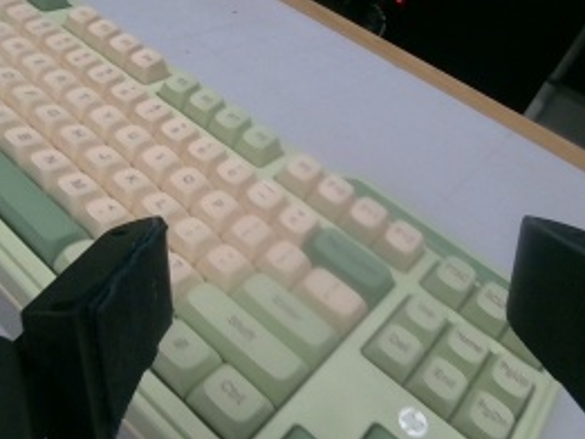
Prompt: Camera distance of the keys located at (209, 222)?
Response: 0.203 meters

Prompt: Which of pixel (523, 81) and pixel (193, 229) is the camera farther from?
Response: pixel (523, 81)

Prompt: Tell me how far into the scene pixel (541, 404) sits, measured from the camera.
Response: 0.176 meters

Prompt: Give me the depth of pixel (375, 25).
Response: 1.874 meters

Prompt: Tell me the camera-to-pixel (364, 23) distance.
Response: 1.872 meters

